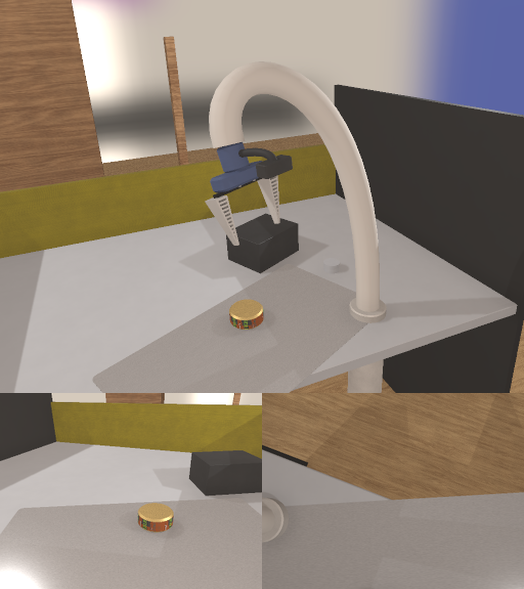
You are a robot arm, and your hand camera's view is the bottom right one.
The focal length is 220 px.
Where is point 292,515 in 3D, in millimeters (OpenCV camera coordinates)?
(-206, 50, 481)

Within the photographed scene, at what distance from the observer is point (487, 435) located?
110.2cm

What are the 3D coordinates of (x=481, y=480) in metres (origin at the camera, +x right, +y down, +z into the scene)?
(0.442, -0.052, 1.091)

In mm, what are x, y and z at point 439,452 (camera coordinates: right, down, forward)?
(239, -194, 1129)

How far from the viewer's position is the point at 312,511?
18.75 inches

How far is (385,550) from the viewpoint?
45.0 centimetres

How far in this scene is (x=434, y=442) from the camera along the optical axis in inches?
44.73

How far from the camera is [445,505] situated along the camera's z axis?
44.0cm

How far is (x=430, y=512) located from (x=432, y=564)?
10.3 cm

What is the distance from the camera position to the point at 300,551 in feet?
1.554

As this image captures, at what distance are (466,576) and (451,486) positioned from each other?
2.379ft

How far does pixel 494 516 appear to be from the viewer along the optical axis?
0.426 meters

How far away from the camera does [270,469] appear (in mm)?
495

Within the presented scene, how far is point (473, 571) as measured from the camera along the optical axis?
42.4 centimetres
